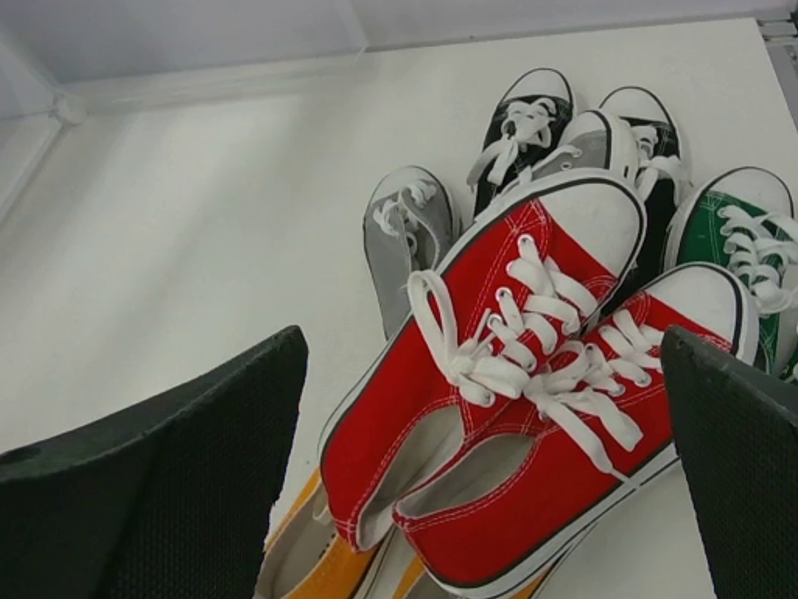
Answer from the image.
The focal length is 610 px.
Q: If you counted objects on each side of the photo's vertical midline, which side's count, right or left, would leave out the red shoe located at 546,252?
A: left
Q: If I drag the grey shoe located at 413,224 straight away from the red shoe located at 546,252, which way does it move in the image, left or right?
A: left
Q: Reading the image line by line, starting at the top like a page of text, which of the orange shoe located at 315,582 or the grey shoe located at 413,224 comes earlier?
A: the grey shoe
